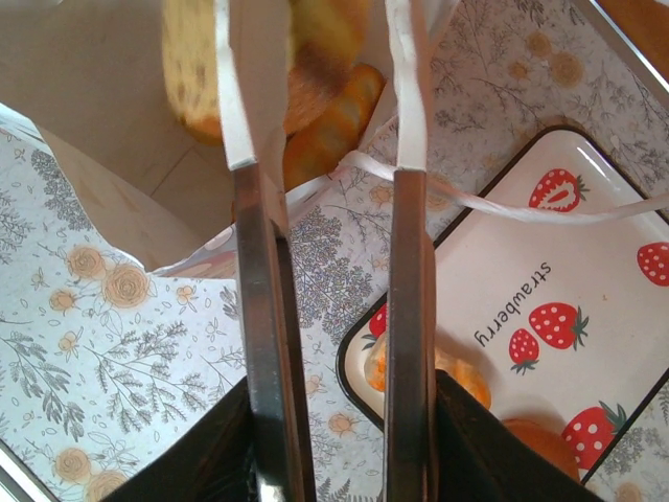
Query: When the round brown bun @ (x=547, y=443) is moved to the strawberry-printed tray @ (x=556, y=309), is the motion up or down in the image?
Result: Up
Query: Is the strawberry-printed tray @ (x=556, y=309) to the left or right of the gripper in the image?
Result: Right
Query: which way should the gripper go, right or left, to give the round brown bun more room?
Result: Left
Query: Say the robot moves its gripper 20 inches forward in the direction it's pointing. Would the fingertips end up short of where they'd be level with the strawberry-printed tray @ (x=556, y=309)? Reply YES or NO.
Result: NO
